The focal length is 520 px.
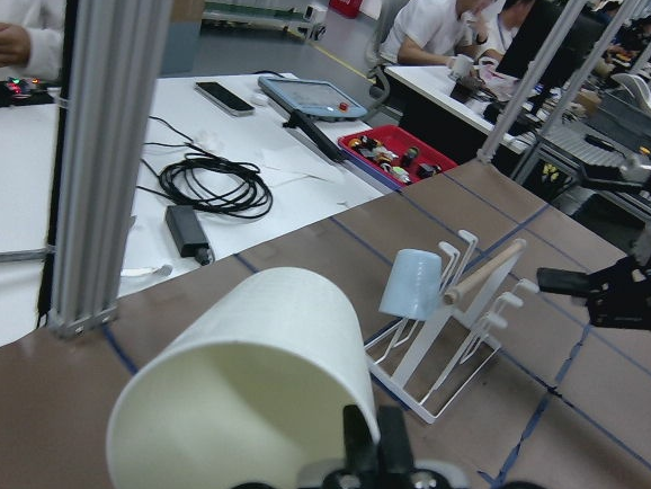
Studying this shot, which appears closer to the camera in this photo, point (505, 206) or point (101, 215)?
point (101, 215)

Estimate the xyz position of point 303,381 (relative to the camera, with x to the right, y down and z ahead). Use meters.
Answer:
(-0.009, 0.056, 0.212)

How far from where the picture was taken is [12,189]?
93.3 cm

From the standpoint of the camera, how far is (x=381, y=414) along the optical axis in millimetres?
150

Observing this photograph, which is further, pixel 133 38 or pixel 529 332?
pixel 529 332

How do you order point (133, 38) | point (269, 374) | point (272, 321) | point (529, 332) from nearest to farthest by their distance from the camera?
point (272, 321) → point (269, 374) → point (133, 38) → point (529, 332)

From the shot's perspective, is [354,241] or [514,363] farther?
[354,241]

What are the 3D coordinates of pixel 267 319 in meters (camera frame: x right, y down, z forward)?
(-0.017, 0.023, 0.158)

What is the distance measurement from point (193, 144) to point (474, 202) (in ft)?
2.38

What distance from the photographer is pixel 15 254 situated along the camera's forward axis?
78.3 cm

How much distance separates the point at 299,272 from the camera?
21.1 centimetres

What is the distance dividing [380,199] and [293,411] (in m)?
1.00

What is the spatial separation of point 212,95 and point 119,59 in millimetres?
1216

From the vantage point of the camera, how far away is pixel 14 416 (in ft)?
1.65

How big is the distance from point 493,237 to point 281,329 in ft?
3.69

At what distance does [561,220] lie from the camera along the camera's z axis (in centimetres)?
142.6

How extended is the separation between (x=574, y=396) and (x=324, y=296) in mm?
747

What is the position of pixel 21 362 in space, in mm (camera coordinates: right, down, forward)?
(-317, 123, 552)

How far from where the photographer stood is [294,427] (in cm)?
20.1

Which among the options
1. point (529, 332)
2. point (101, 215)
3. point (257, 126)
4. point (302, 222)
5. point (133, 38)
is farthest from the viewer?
point (257, 126)

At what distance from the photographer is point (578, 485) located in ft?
2.11

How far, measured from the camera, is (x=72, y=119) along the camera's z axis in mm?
438
